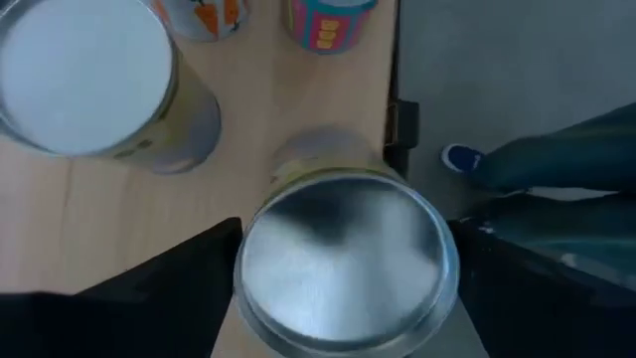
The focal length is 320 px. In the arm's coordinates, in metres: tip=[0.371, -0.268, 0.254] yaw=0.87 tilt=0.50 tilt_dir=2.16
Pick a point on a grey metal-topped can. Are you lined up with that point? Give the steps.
Grey metal-topped can: at (346, 264)
Spot straight below the gripper: (349, 238)
Gap right in the image ≈ -0.004 m
Gap up in the image ≈ -0.007 m
Image right, in the arm's axes = (cos(yaw), sin(yaw)) = (cos(0.87), sin(0.87)) = (0.645, 0.764)
Image up, in the arm's axes = (-sin(yaw), cos(yaw)) = (-0.764, 0.645)
Move = gap right × image right + gap up × image up = -0.004 × (0.645, 0.764) + (-0.007) × (-0.764, 0.645) = (0.003, -0.008) m
Goal = tip + move = (0.371, -0.268) + (0.003, -0.008) = (0.374, -0.276) m
Length of the move = √(0.003² + (-0.008)²) = 0.009 m
Lined up (within 0.02 m)? 0.009 < 0.02, so yes
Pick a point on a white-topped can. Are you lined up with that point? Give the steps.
White-topped can: at (84, 74)
Spot straight below the gripper: (349, 238)
Gap right in the image ≈ -0.095 m
Gap up in the image ≈ 0.058 m
Image right, in the arm's axes = (cos(yaw), sin(yaw)) = (cos(0.87), sin(0.87)) = (0.645, 0.764)
Image up, in the arm's axes = (-sin(yaw), cos(yaw)) = (-0.764, 0.645)
Move = gap right × image right + gap up × image up = -0.095 × (0.645, 0.764) + 0.058 × (-0.764, 0.645) = (-0.106, -0.035) m
Goal = tip + move = (0.371, -0.268) + (-0.106, -0.035) = (0.265, -0.303) m
Length of the move = √((-0.106)² + (-0.035)²) = 0.112 m
Lined up (within 0.02 m)? 0.112 ≥ 0.02, so no
